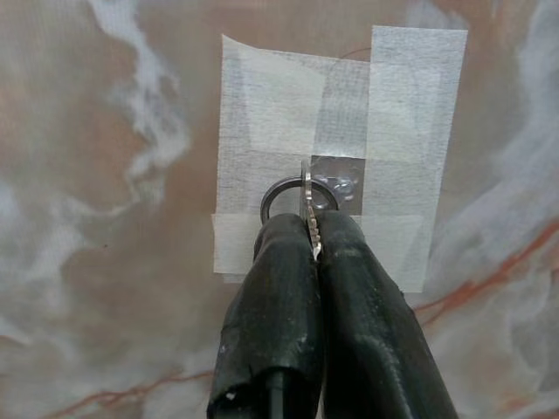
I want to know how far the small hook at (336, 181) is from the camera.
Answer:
It's 14 cm away.
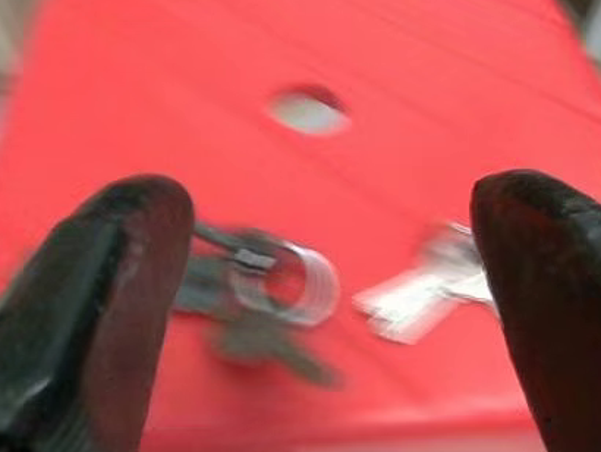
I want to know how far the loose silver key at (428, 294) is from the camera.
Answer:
It's 20 cm away.
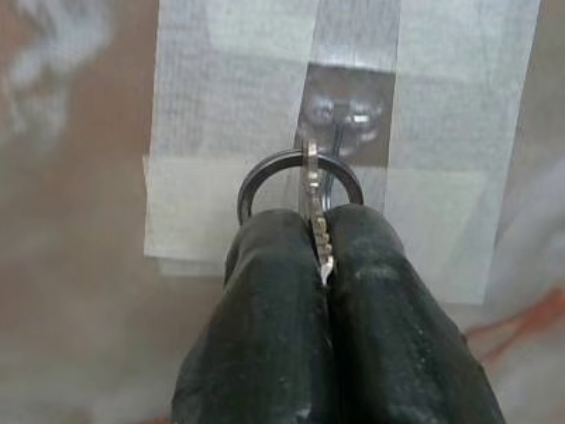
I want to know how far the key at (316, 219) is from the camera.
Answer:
It's 11 cm away.
